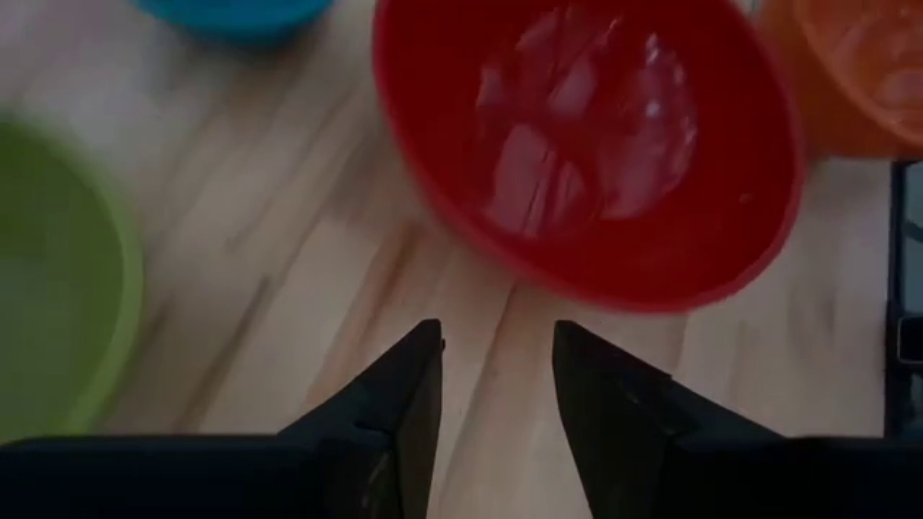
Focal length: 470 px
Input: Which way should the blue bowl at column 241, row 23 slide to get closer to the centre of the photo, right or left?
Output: Right.
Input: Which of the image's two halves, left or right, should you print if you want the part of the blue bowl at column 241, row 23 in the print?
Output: Left.
